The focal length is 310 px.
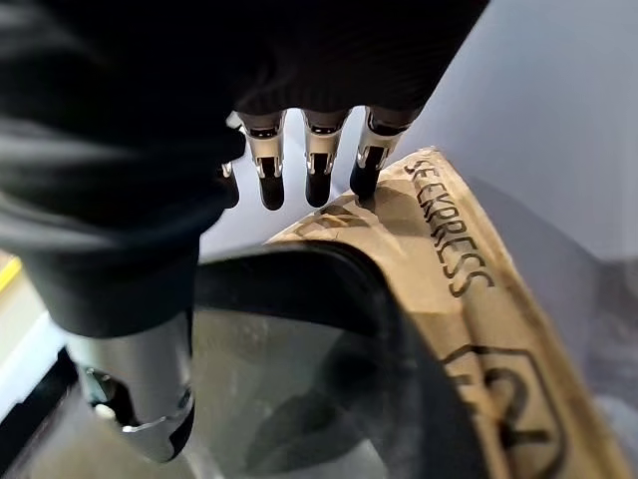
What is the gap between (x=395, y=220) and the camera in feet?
0.496

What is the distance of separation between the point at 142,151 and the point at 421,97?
2.74 inches

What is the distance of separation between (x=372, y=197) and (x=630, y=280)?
4.84 inches

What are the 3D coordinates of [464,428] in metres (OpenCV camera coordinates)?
(0.050, 0.054, 0.098)

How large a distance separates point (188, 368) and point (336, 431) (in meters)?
0.093

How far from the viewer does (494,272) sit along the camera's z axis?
0.397 ft

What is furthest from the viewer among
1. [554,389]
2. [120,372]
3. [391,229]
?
[391,229]

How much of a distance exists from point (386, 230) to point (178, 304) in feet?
0.345

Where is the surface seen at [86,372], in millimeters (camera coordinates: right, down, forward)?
(-51, 28, 74)

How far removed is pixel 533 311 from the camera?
0.109 meters

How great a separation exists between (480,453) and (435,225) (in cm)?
8.7

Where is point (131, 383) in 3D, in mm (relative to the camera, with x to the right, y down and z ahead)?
(-42, 31, 77)

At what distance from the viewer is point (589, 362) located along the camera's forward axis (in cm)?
13.6

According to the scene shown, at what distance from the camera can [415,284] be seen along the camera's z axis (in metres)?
0.128

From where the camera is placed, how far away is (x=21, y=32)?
37 mm

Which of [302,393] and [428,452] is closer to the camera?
[428,452]

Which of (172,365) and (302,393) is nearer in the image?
(172,365)

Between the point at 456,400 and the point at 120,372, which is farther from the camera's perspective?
the point at 456,400

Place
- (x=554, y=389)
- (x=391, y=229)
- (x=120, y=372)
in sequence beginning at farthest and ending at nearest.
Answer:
(x=391, y=229)
(x=554, y=389)
(x=120, y=372)

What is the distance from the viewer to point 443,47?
0.065 metres

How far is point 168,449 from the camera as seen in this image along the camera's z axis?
0.097 metres

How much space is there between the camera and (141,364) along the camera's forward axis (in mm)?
75
